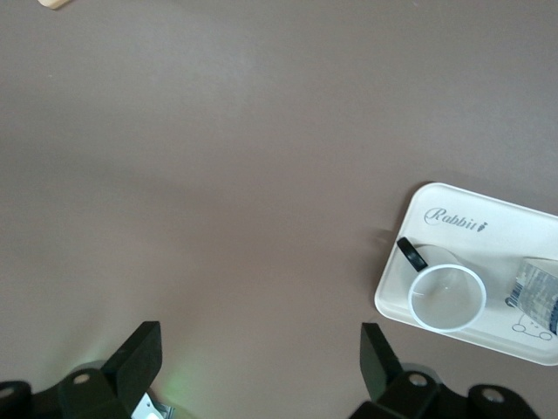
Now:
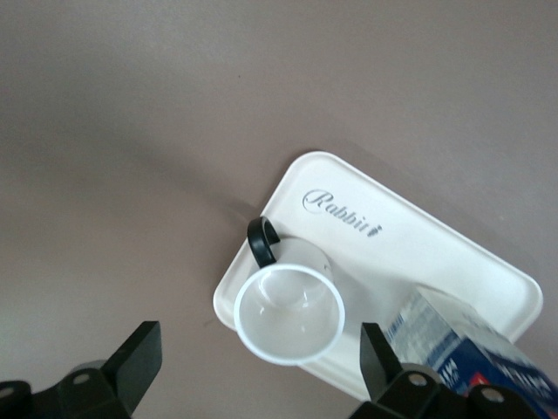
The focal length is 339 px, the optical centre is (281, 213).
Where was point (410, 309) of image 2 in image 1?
[525, 277]
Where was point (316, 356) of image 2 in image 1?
[469, 323]
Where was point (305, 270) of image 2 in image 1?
[451, 266]
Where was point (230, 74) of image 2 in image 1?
[356, 148]
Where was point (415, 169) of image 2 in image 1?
[502, 177]
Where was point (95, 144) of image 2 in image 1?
[272, 215]
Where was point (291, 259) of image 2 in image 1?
[437, 261]
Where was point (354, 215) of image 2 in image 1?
[464, 219]
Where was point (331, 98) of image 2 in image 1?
[430, 145]
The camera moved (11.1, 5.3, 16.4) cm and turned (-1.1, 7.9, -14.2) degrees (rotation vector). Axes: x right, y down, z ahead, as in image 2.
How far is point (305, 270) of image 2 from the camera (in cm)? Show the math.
Match in image 1: (451, 266)
Lens distortion: small
Corrected for the turn = (451, 266) rotated by (1.1, -7.9, 14.2) degrees = (380, 289)
Parallax in x = 380 − 305 = 75 px
Pixels from centre = 380 − 281 = 99 px
Depth = (focal length × move right − pixels from centre × move ahead) / parallax = (339 × 11.1 − 99 × 16.4) / 75 = (3762.9 − 1623.6) / 75 = 2139.3 / 75 = 28.5 cm
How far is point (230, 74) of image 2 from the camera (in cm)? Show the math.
Match in image 1: (356, 148)
Lens distortion: small
Corrected for the turn = (356, 148) rotated by (1.1, -7.9, 14.2) degrees = (323, 157)
Parallax in x = 323 − 230 = 93 px
Pixels from centre = 323 − 281 = 42 px
Depth = (focal length × move right − pixels from centre × move ahead) / parallax = (339 × 11.1 − 42 × 16.4) / 93 = (3762.9 − 688.8) / 93 = 3074.1 / 93 = 33.1 cm
